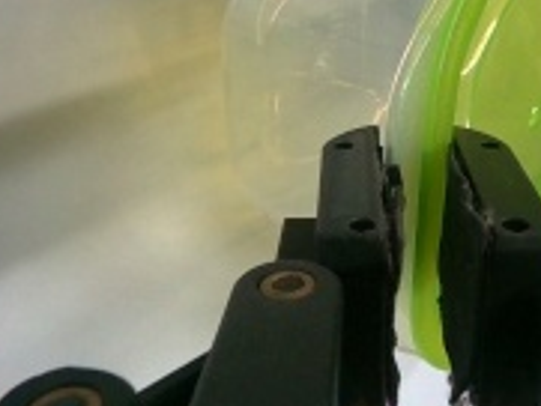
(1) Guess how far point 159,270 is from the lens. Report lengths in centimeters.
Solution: The depth is 16.5 cm.
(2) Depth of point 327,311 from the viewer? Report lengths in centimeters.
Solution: It's roughly 6.7 cm from the lens.
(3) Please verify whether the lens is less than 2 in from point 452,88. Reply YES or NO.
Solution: NO
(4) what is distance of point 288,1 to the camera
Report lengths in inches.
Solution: 6.3 in, roughly.
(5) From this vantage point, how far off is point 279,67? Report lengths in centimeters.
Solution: Around 16.4 cm.
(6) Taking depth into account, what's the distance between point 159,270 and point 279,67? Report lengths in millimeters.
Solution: My estimate is 58 mm.
